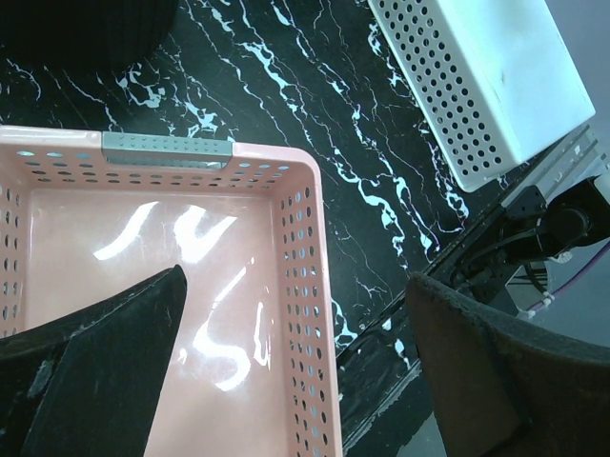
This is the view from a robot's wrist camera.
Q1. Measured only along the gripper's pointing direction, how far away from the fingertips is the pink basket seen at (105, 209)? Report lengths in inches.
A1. Approximately 4.6 inches

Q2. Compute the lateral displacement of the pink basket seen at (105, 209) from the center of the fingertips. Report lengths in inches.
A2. 5.9 inches left

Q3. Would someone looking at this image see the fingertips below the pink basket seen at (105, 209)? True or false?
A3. True

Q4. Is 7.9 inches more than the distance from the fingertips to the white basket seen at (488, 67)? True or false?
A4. False

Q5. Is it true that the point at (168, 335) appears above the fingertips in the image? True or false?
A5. False

